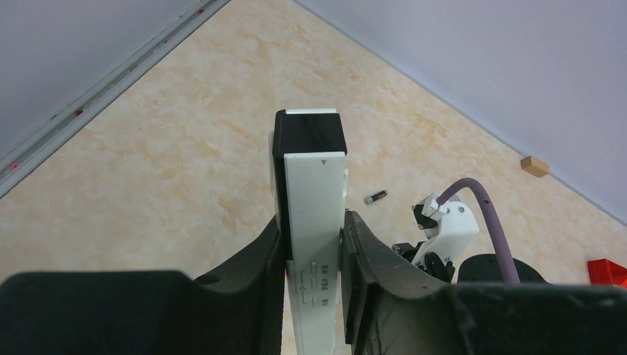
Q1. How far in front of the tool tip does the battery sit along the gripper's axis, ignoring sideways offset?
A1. 0.22 m

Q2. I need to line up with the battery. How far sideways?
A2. Right: 0.10 m

